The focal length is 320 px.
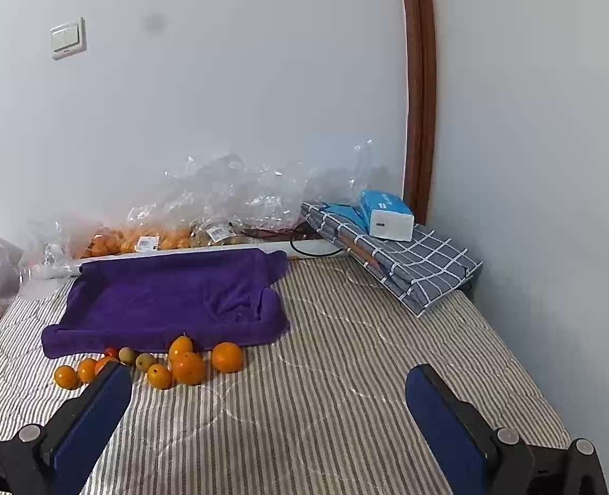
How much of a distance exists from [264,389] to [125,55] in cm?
69.9

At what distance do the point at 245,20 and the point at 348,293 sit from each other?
597mm

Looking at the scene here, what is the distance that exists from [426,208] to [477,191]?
213 mm

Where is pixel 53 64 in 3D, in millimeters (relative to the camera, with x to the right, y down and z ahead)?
(-545, -437, 476)

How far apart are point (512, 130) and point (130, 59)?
76.0 cm

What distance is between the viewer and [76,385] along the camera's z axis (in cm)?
32.5

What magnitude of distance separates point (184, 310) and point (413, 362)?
1.148 ft

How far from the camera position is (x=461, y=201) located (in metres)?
0.650

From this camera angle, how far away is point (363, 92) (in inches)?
27.29

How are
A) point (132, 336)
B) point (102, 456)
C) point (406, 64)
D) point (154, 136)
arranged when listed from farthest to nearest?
point (406, 64) > point (154, 136) > point (132, 336) > point (102, 456)

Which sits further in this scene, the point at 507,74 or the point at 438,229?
the point at 438,229

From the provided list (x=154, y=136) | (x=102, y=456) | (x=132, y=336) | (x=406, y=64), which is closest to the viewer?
(x=102, y=456)

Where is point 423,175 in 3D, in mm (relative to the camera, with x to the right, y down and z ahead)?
(304, -184, 769)

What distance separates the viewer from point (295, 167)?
0.730m

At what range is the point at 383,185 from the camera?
2.643 feet

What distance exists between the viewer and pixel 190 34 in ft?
1.803

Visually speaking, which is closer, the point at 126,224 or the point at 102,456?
the point at 102,456

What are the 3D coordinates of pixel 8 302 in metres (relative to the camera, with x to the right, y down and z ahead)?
(-0.736, 0.123, 0.547)

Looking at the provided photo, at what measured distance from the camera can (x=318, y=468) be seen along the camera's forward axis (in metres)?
0.272

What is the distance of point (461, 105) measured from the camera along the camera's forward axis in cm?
58.5

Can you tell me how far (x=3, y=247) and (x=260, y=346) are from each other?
0.706 m

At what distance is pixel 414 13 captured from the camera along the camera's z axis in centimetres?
58.4

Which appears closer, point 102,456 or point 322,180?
point 102,456
